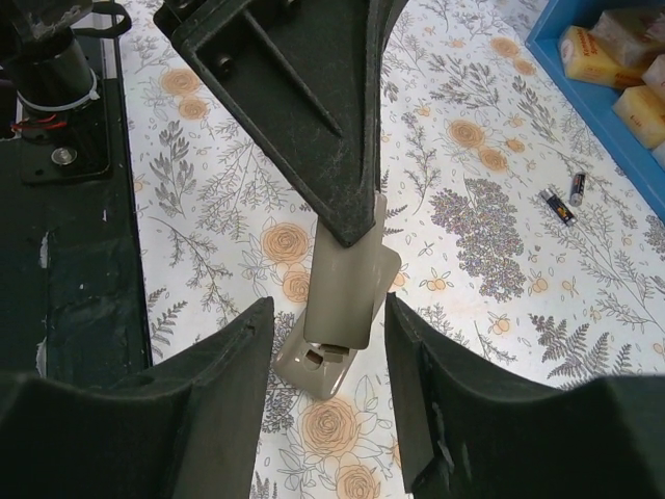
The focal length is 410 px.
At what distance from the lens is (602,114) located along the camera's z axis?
46.7 cm

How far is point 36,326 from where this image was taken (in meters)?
0.284

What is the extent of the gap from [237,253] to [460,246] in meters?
0.195

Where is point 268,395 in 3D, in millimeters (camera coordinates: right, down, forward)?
(-45, 99, 284)

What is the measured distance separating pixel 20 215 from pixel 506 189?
1.418ft

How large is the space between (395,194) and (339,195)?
0.837 feet

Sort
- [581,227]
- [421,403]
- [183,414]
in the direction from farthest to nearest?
[581,227] > [421,403] > [183,414]

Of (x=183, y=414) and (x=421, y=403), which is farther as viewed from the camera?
(x=421, y=403)

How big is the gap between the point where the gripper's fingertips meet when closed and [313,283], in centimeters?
1.1

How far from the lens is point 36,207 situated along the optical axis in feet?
1.077

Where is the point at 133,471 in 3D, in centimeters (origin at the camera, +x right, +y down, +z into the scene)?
(-2.6, 2.8, 5.3)

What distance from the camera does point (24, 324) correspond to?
0.931 ft

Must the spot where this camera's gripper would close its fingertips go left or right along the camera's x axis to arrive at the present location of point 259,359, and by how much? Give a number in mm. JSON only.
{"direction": "left", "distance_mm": 20}

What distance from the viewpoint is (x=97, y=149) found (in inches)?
14.06

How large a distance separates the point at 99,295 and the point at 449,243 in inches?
11.36

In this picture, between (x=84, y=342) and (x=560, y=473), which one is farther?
(x=84, y=342)

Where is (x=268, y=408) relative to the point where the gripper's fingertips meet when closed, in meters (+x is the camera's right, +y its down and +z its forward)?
(-0.043, 0.087, 0.131)

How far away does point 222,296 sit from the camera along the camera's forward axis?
0.313m

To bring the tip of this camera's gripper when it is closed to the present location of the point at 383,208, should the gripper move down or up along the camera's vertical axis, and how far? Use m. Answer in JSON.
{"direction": "up", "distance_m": 0.035}

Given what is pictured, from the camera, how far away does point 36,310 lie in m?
0.289

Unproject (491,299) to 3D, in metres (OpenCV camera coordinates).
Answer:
(0.134, 0.039, 0.344)

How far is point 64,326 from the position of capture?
28.8 cm

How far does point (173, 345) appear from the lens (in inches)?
11.44

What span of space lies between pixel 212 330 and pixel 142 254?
85 mm

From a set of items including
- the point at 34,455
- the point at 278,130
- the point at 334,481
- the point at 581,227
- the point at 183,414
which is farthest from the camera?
the point at 581,227

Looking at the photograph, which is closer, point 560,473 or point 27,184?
point 560,473

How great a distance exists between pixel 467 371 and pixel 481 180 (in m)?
0.361
